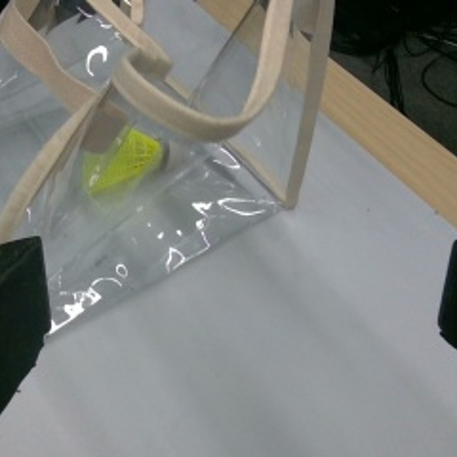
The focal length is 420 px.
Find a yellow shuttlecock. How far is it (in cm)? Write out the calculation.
Location: (115, 168)
Edge pixels: (84, 181), (158, 142)
Size in the image = √((158 − 84)² + (181 − 142)²) = 84 px
Physical size ≈ 7.0 cm
Depth = focal length × physical size / size in the image = 420 × 7.0 / 84 = 35.0 cm
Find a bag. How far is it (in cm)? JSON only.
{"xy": [109, 138], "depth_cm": 21.9}
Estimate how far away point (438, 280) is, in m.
0.32
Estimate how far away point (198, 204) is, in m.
0.34
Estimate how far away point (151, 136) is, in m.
0.34
